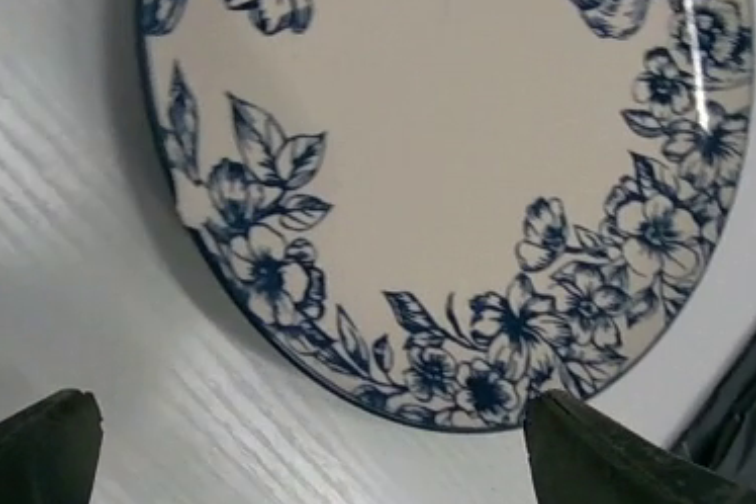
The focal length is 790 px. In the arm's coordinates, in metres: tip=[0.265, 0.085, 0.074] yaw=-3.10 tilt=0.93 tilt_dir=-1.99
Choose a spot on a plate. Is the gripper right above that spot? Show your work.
Plate: at (447, 57)
Going straight down, the gripper lands at: (191, 356)
Offset right in the picture: about 0.081 m
Offset up in the picture: about 0.084 m
Picture right, in the arm's axes = (cos(yaw), sin(yaw)) = (cos(-3.10), sin(-3.10)) = (-0.999, -0.042)
Picture up, in the arm's axes = (-sin(yaw), cos(yaw)) = (0.042, -0.999)
Move = offset right * picture right + offset up * picture up = 0.081 * (-0.999, -0.042) + 0.084 * (0.042, -0.999) = (-0.077, -0.087) m
Target = tip + move = (0.265, 0.085) + (-0.077, -0.087) = (0.188, -0.002) m
Distance to move = sqrt((-0.077)^2 + (-0.087)^2) = 0.116 m
Lined up (within 0.02 m)? 0.116 >= 0.02, so no
